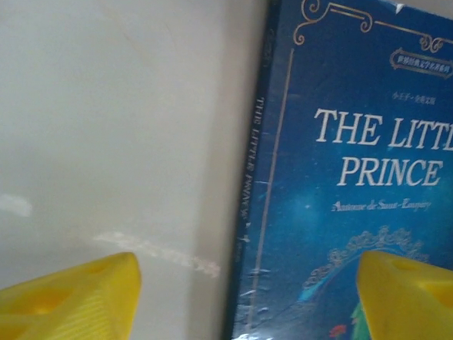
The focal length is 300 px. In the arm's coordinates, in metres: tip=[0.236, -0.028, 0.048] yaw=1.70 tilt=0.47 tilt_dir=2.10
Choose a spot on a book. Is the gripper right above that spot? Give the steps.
Book: pixel (358, 163)
Going straight down, the gripper lands at: (213, 220)
Gap right in the picture: about 0.064 m
Gap up in the picture: about 0.018 m
Picture right, in the arm's axes = (cos(yaw), sin(yaw)) = (cos(1.70), sin(1.70)) = (-0.129, 0.992)
Picture up, in the arm's axes = (-sin(yaw), cos(yaw)) = (-0.992, -0.129)
Move = gap right * picture right + gap up * picture up = 0.064 * (-0.129, 0.992) + 0.018 * (-0.992, -0.129) = (-0.026, 0.061) m
Goal = tip + move = (0.236, -0.028) + (-0.026, 0.061) = (0.210, 0.033) m
Distance to move = sqrt((-0.026)^2 + 0.061^2) = 0.066 m
Lined up (within 0.02 m)? 0.066 >= 0.02, so no
